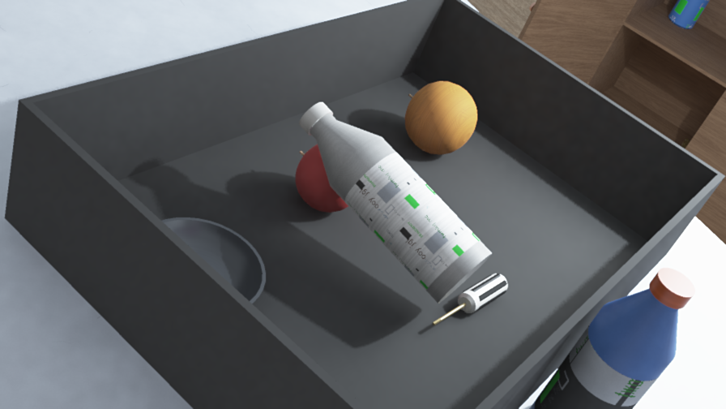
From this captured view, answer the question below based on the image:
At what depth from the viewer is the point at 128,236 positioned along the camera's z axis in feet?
2.037

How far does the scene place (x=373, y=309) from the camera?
78.1 cm

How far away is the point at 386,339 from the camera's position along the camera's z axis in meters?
0.758

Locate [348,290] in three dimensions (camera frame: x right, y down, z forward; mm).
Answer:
(-14, 77, 789)

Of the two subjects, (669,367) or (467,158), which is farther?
(467,158)

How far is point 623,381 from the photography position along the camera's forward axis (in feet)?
2.169

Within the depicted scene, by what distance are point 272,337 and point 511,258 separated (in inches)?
16.21

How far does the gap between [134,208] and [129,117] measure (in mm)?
172

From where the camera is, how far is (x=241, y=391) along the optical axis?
1.961 ft

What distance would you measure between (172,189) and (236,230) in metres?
0.073

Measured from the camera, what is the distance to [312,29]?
89.4cm

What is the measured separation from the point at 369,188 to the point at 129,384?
0.257 m

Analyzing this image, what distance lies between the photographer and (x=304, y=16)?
1.177 m

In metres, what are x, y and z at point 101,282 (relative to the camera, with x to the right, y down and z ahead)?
(-0.198, 0.059, 0.662)

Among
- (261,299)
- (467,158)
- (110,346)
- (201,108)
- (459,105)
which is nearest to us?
(110,346)

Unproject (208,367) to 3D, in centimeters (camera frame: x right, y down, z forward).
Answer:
(-10.8, 11.4, 61.2)

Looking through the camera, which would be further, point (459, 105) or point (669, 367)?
point (459, 105)

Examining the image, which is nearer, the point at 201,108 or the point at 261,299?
the point at 261,299

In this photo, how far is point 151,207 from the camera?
0.786 meters

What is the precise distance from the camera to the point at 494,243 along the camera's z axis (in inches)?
36.26

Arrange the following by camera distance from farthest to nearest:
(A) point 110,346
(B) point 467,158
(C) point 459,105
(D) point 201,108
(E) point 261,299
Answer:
(B) point 467,158 → (C) point 459,105 → (D) point 201,108 → (E) point 261,299 → (A) point 110,346

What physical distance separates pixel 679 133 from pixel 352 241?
79.37 inches

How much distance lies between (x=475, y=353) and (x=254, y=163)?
0.960ft
